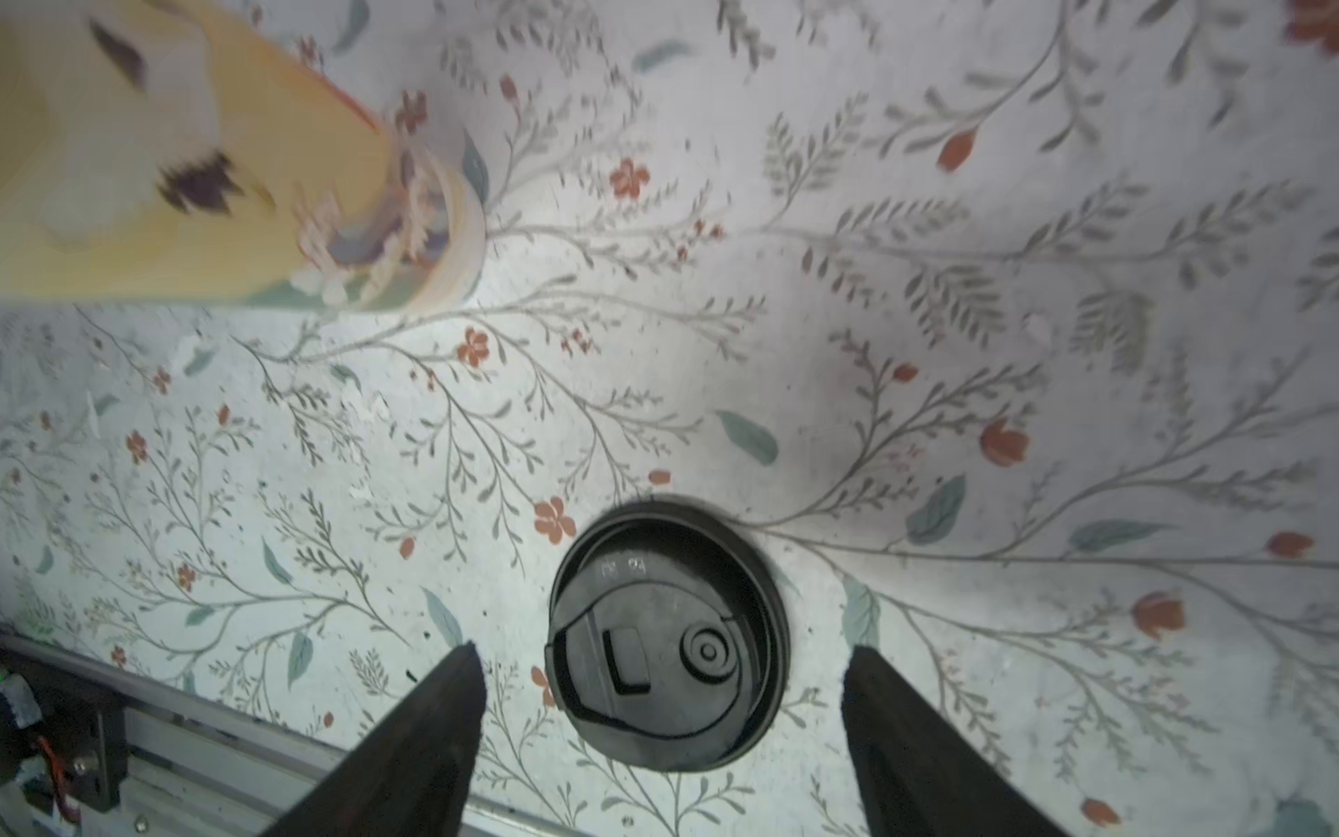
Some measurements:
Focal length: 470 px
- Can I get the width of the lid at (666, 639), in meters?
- About 0.084 meters across.
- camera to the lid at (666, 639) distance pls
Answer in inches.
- Depth: 6.2 inches.
